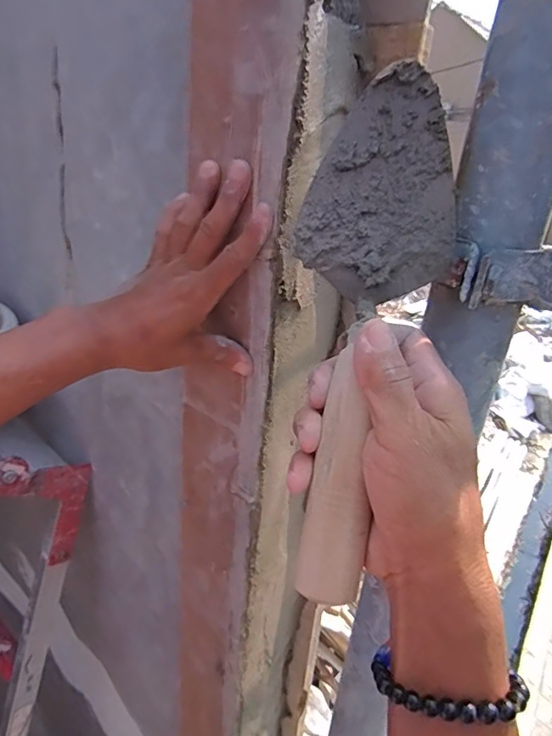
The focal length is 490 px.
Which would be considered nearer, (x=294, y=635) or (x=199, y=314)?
(x=199, y=314)

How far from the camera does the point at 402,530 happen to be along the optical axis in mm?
208

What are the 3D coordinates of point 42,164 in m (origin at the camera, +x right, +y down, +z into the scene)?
(-0.257, -0.223, 0.538)

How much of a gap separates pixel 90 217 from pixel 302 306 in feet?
0.881

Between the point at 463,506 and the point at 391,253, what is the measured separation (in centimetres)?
14.5

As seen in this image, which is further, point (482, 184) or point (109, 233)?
point (109, 233)

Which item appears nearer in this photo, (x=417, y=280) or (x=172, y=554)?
(x=417, y=280)

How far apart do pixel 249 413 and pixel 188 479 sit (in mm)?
133

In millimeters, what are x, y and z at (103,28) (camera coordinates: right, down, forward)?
(-148, -290, 419)

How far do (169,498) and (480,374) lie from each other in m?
0.360

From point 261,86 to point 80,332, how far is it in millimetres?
202

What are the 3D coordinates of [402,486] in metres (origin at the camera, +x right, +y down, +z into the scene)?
(0.053, 0.049, 0.203)

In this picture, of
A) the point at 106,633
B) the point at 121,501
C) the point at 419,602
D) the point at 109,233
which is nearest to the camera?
the point at 419,602

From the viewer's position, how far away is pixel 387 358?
221mm

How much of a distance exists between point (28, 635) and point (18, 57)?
28.03 inches

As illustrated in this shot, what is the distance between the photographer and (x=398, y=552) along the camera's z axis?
0.697 feet

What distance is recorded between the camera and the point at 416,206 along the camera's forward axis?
0.282 meters

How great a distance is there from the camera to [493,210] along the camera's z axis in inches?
11.31

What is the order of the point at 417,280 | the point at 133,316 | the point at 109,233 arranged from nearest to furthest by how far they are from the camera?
the point at 417,280 → the point at 133,316 → the point at 109,233

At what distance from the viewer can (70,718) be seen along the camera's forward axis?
1.961 metres

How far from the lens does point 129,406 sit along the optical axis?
1.825 feet

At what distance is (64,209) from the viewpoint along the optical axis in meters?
0.534

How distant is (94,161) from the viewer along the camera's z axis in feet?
1.565
